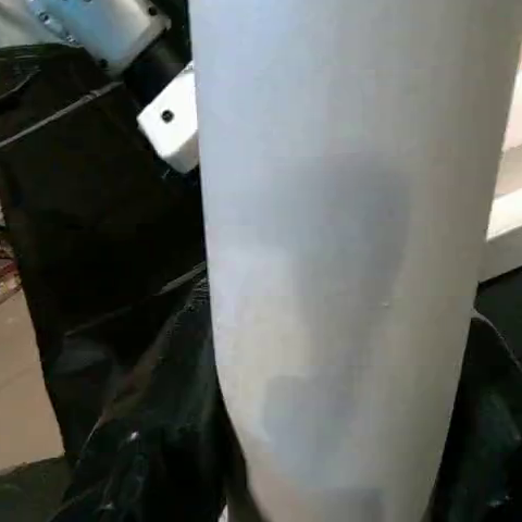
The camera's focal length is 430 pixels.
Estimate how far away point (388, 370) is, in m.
0.062
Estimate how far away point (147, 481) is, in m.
0.053
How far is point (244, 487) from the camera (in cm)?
7.8
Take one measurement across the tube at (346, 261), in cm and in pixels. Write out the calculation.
True span ≈ 4.0 cm
Endpoints: (208, 261), (480, 261)
Span in the image = 480 - 208 = 272 px
